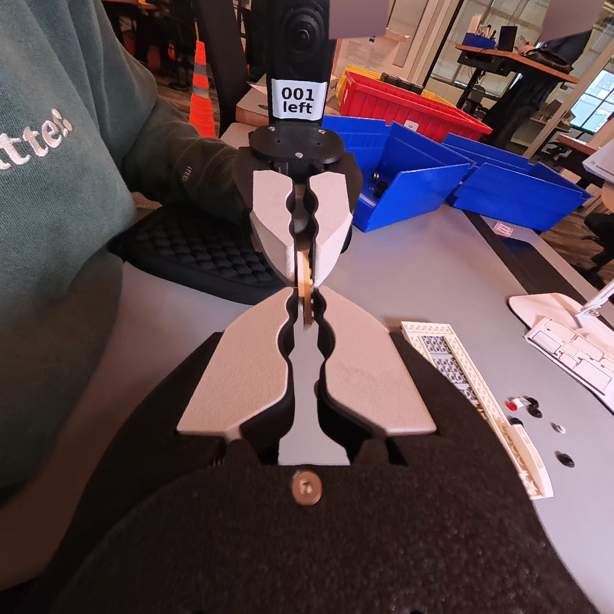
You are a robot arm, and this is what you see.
Determine whether the instruction booklet at (581,358) is positioned farther from the camera than point (468,4). Yes or no?
No.
Determine whether point (446,333) is positioned farther from the camera than point (573,186). Yes or no?
No.
Determine whether point (26,456) is positioned farther from the camera than point (528,270). Yes or no?
No.
I'd like the distance from the camera to point (611,69). I need it in cm.
410.6
